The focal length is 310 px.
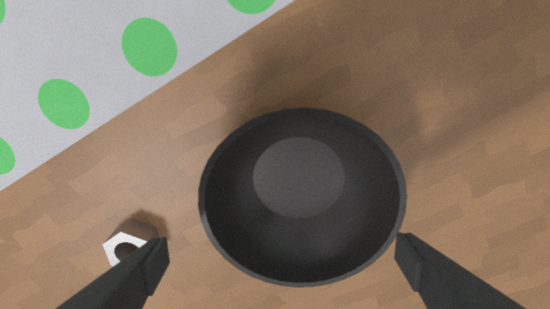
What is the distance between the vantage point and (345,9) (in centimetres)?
13.4

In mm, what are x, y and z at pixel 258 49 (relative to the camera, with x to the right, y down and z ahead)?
(-8, -48, 142)

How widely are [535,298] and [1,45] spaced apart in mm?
330

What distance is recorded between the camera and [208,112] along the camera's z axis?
0.506 feet

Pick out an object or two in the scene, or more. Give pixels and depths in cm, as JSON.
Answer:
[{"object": "bowl", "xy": [302, 197], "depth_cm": 16.7}, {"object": "nut", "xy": [128, 233], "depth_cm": 16.9}]

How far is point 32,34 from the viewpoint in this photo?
143mm

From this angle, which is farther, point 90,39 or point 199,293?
point 199,293

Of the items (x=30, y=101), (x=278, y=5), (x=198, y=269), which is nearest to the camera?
(x=278, y=5)

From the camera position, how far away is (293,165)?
16.0 cm

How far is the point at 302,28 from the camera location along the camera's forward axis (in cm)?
13.8

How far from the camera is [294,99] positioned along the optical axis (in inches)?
5.93

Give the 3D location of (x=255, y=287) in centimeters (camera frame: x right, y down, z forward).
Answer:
(-1.2, 8.5, 19.9)

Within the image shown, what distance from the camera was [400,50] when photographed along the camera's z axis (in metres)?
0.140

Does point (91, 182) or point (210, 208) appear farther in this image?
point (91, 182)

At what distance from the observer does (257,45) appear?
0.141m

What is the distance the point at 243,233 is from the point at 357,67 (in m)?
0.100

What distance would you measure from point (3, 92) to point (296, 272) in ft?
0.567
